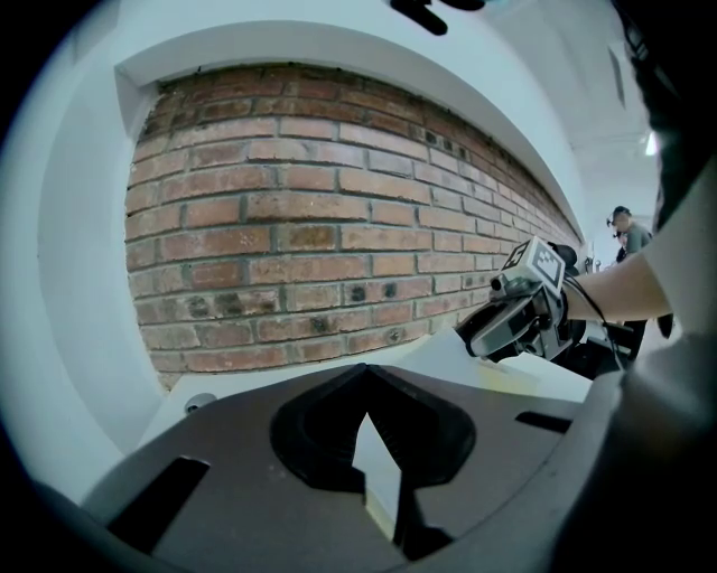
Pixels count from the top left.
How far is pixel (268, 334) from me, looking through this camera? 11.9 in
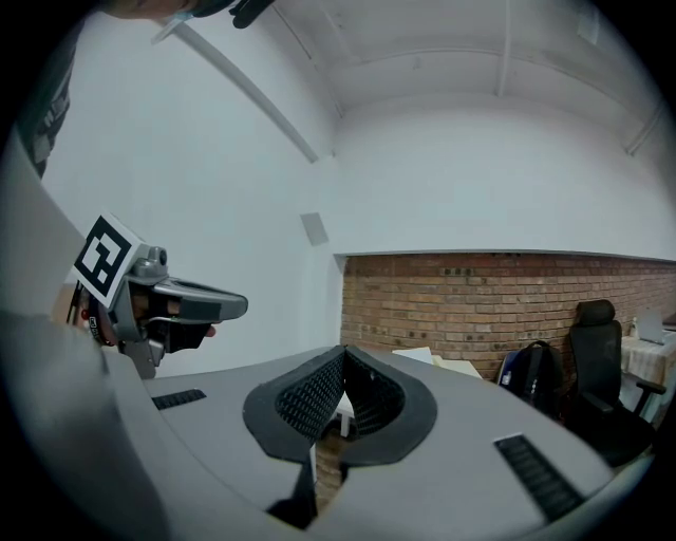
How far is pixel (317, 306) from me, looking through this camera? 40.1 in
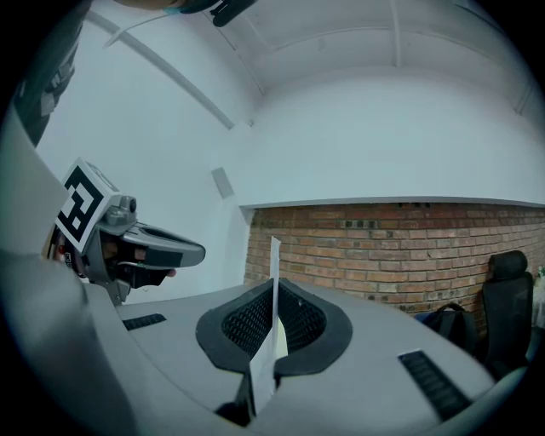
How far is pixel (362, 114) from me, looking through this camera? 26.0 in
